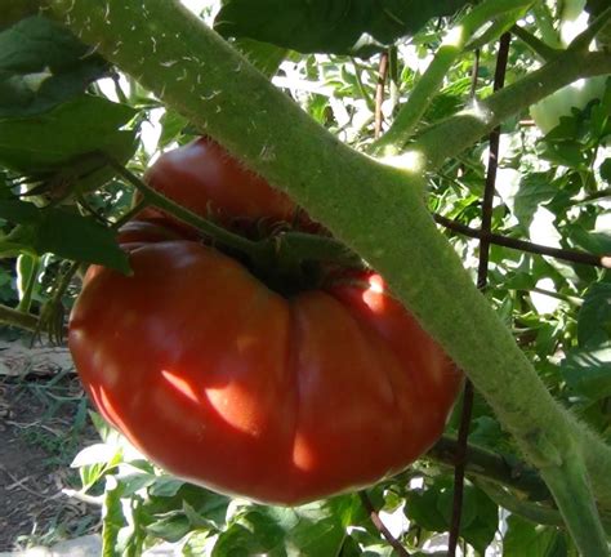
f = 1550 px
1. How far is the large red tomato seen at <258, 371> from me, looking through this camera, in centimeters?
45.9 cm
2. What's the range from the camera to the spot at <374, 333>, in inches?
19.0 in
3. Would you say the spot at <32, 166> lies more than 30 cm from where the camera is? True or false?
true
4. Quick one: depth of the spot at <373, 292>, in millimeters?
496 mm
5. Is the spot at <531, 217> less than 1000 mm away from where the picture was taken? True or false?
true
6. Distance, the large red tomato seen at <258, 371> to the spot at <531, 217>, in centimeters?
17.3 cm
